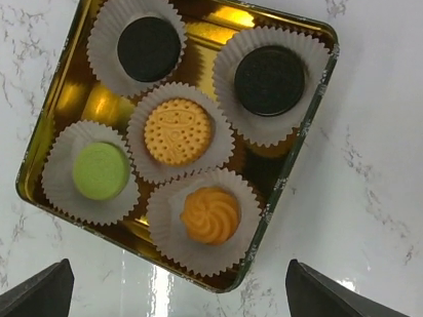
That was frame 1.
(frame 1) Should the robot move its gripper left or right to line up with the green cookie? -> Left
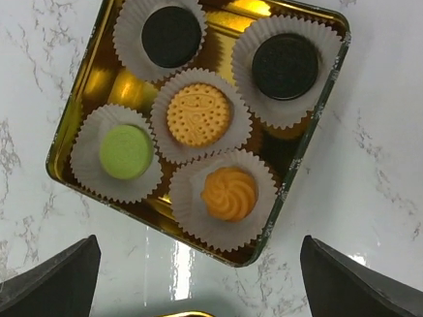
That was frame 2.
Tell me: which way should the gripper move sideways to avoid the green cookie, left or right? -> Right
